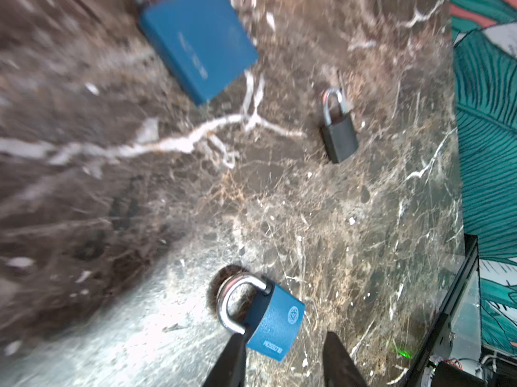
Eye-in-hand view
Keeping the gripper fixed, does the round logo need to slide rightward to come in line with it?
no
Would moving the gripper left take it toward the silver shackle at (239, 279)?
yes
